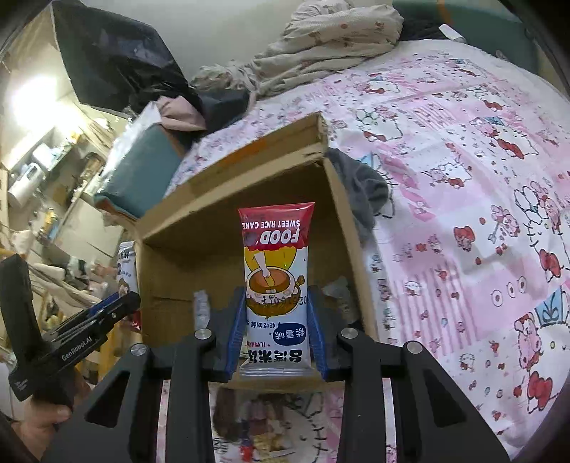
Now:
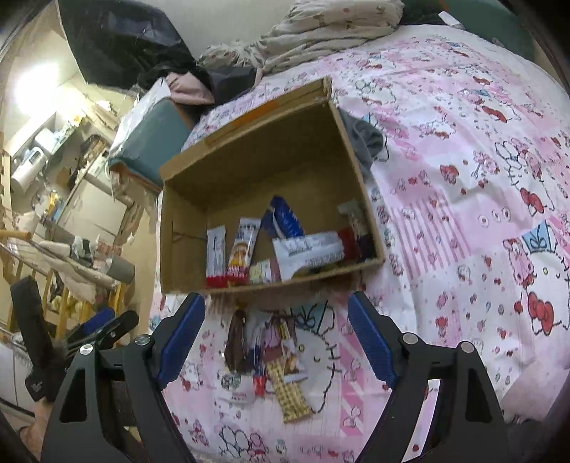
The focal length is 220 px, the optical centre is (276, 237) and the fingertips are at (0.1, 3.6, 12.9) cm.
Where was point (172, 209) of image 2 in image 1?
[150, 272]
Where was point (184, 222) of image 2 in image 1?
[164, 285]
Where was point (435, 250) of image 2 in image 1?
[439, 335]
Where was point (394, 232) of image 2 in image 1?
[395, 311]
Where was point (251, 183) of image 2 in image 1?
[240, 242]
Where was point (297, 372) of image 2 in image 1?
[283, 449]
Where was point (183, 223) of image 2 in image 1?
[163, 286]
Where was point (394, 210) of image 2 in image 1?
[397, 283]
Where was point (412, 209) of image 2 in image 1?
[418, 282]
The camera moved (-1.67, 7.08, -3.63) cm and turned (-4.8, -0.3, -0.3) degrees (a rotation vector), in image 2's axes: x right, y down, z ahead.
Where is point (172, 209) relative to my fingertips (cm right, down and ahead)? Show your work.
Same point in image 1: (150, 272)
Lens distortion: too large to triangulate
Depth by eye ~ 32.4 cm
Right of the camera ~ -16.7 cm
Down from the camera ~ -4.4 cm
Offset = (right, down, depth) - fingertips = (-16.7, -4.4, 32.4) - (0.1, 3.6, 12.9) = (-16.8, -8.0, 19.5) cm
Would closing now pinch that exact spot? no
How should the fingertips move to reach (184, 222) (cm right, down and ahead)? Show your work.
Same point in image 1: (164, 285)
Lens distortion: too large to triangulate
Depth by eye ~ 34.3 cm
Right of the camera ~ -15.2 cm
Down from the camera ~ -2.4 cm
Offset = (right, down, depth) - fingertips = (-15.2, -2.4, 34.3) - (0.1, 3.6, 12.9) = (-15.3, -6.0, 21.4) cm
Would closing now pinch that exact spot? no
